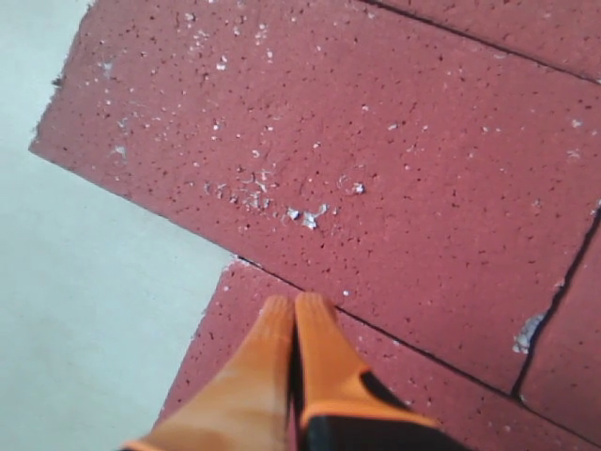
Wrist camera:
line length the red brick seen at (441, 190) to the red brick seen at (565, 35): 7.3 cm
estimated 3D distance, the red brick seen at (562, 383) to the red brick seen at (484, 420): 3.2 cm
